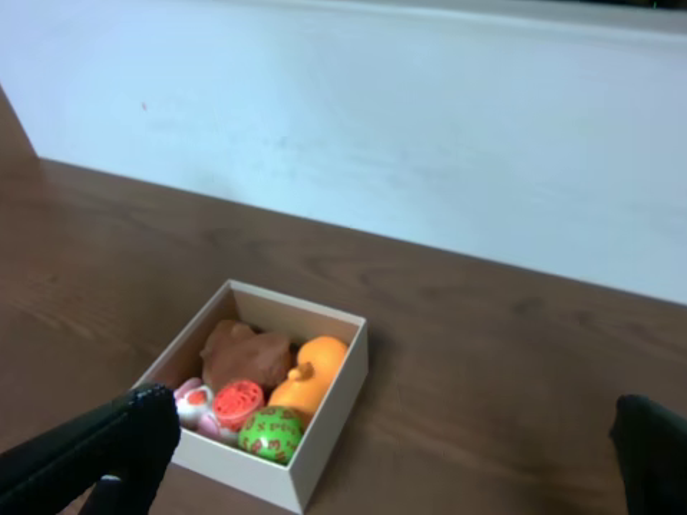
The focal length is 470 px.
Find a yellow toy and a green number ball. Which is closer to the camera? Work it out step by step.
Yellow toy: pixel (301, 390), depth ≈ 49.3 cm
Green number ball: pixel (273, 429), depth ≈ 43.4 cm
Depths: 43.4 < 49.3
Answer: green number ball
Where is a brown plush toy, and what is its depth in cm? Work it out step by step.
Position in the image: (244, 355)
Edge pixels: (201, 356), (290, 354)
Apparent size = √((290 − 201)² + (356 − 354)²) = 89 px
Real size ≈ 10.5 cm
Distance from the camera = focal length × real size ÷ apparent size = 470 × 10.5 ÷ 89 = 55.4 cm
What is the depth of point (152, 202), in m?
0.881
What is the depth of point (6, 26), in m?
0.799
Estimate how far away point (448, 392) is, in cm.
57.9
